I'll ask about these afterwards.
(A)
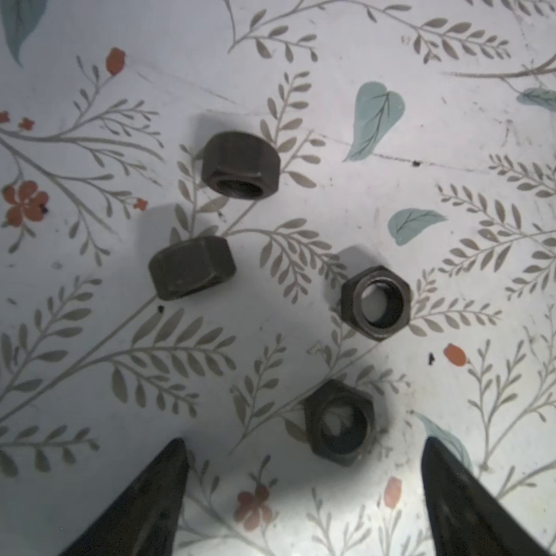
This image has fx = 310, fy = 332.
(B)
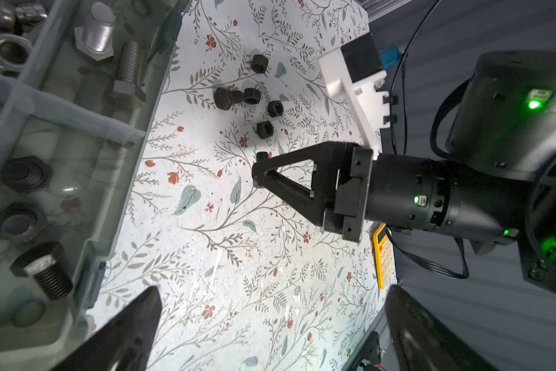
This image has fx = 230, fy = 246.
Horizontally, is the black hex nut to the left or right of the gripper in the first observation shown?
right
